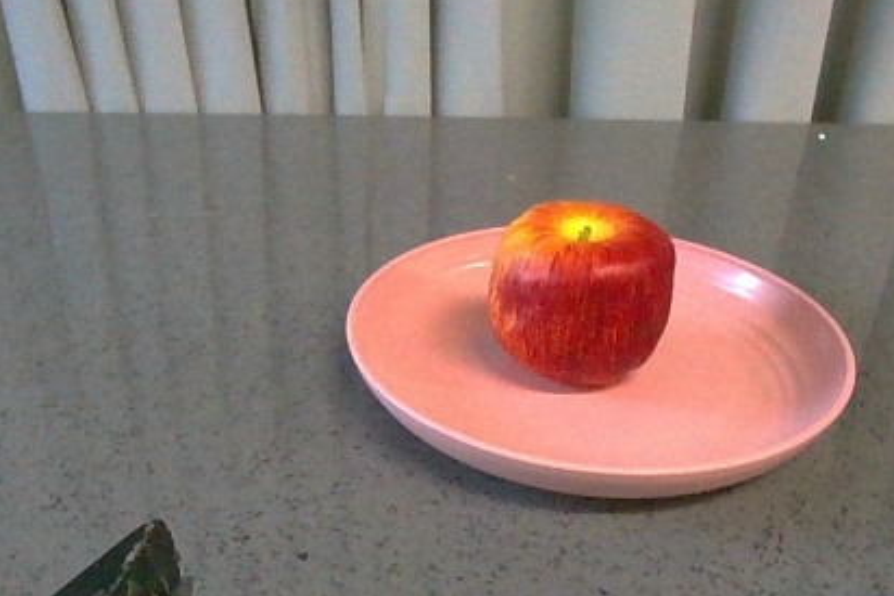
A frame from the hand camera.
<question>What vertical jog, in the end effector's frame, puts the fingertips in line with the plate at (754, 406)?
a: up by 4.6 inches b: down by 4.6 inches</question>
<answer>b</answer>
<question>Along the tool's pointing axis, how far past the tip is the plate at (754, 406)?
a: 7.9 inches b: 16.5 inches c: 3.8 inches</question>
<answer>a</answer>
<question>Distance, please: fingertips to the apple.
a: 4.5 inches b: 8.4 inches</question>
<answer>b</answer>
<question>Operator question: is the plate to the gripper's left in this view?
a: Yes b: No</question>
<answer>b</answer>
